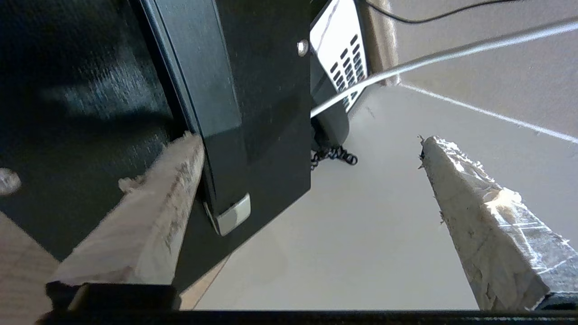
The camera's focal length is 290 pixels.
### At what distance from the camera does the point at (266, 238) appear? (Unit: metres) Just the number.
0.488

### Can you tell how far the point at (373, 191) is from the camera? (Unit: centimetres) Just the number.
44.6

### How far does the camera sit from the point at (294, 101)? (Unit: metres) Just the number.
0.181

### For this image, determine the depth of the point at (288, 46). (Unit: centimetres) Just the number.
15.8

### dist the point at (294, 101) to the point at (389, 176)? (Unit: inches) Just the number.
12.1

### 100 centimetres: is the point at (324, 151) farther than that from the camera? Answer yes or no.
no

